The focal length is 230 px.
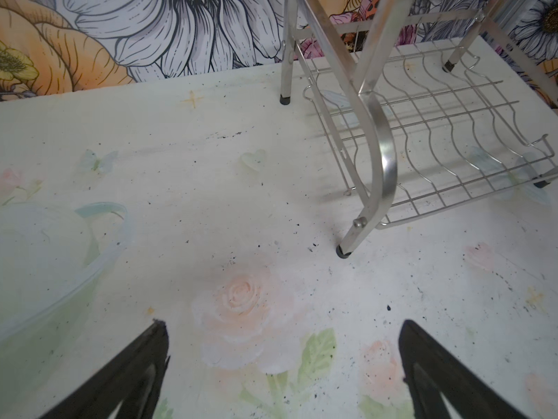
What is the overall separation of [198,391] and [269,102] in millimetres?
337

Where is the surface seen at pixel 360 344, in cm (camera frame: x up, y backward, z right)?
(-12.4, -23.3, 8.1)

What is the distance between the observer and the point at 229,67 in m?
0.380

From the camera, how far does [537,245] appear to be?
0.923ft

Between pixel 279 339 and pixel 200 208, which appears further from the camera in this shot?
pixel 200 208

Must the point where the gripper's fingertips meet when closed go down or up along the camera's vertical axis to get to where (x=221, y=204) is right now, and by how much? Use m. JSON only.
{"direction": "up", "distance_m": 0.054}

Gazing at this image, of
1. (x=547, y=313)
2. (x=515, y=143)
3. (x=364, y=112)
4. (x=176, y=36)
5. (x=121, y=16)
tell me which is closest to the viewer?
(x=364, y=112)

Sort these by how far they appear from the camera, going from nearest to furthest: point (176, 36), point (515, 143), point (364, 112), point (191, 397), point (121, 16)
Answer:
point (364, 112) < point (191, 397) < point (121, 16) < point (176, 36) < point (515, 143)

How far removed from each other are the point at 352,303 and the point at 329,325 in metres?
0.033

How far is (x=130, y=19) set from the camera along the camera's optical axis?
295mm

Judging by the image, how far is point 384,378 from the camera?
0.730 ft

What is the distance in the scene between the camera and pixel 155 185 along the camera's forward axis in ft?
0.947

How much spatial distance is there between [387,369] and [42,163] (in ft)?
1.461

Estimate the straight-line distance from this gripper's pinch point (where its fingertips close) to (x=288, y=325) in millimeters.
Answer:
153

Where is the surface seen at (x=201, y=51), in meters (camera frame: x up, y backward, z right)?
(0.222, -0.350, -0.116)

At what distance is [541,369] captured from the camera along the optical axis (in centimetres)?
23.0

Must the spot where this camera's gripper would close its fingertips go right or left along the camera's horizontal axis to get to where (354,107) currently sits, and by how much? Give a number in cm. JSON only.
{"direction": "right", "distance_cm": 5.2}

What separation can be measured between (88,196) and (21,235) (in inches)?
2.74

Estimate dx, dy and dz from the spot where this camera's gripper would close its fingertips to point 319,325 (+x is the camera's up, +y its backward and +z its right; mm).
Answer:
(-61, -142, 38)

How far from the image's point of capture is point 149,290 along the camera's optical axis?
24.3cm

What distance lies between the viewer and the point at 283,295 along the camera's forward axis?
0.811 feet

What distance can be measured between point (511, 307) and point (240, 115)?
39.4 cm

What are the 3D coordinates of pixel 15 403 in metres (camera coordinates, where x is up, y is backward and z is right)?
(-0.150, -0.204, -0.217)

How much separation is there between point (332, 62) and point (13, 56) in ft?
1.305

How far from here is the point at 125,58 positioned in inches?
12.97

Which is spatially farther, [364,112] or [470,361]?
[470,361]
